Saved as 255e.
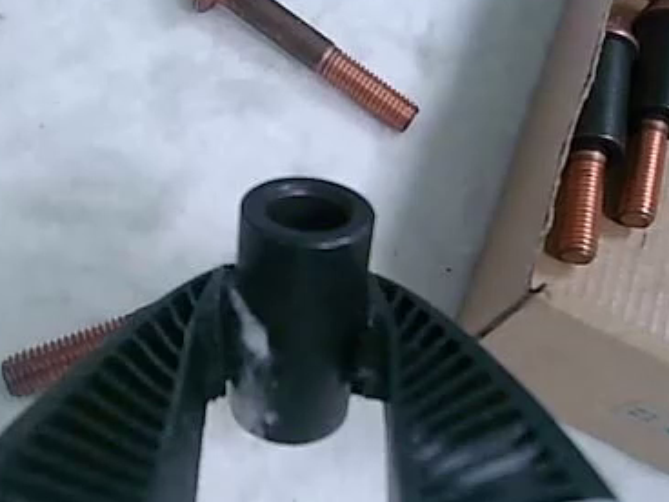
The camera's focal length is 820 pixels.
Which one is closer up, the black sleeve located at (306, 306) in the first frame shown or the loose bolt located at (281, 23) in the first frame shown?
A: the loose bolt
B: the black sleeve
B

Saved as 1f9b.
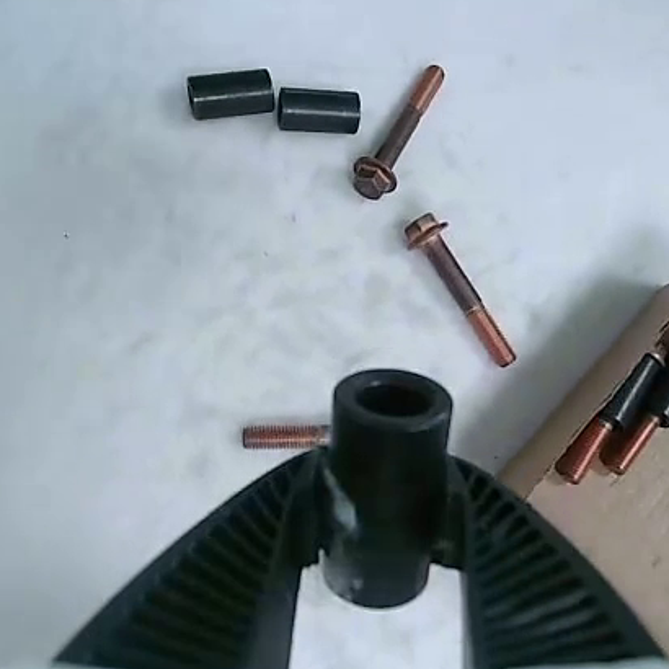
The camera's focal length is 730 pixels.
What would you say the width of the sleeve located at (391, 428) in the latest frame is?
2.0 centimetres

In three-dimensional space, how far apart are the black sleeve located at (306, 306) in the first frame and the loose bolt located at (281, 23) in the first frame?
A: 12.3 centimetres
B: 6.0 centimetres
A

